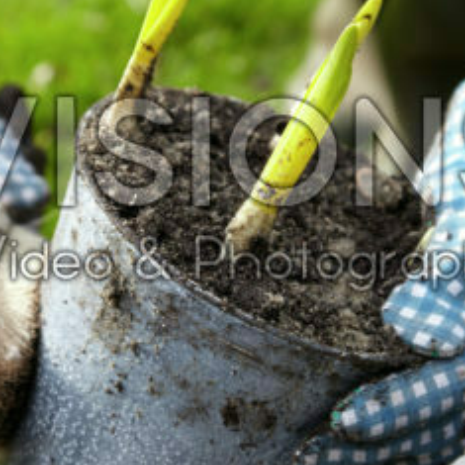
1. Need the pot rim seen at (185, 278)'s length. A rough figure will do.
Around 15 cm.
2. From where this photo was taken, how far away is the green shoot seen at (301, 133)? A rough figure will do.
Around 78 cm.
